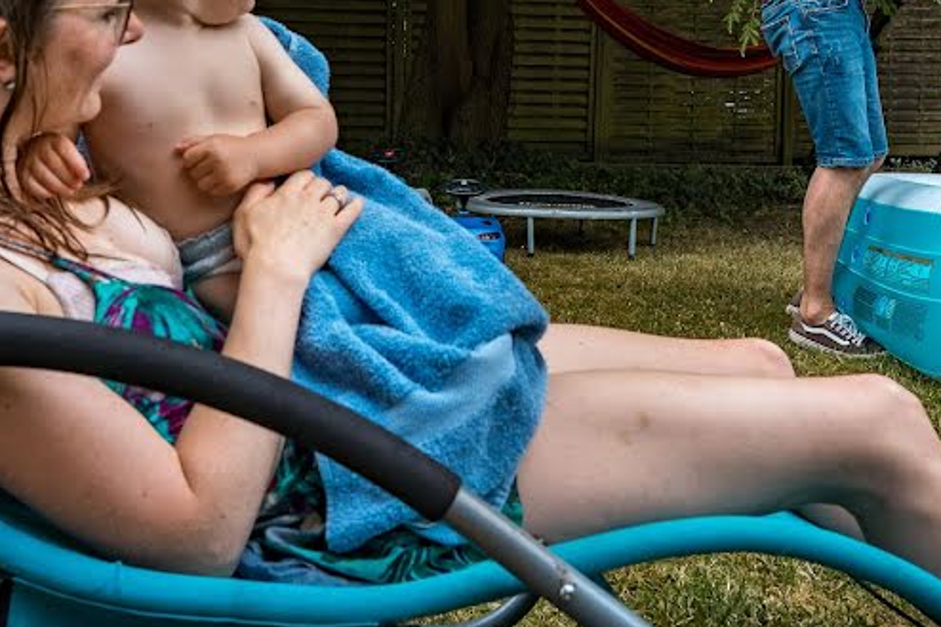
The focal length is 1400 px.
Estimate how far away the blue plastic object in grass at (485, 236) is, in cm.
547.7
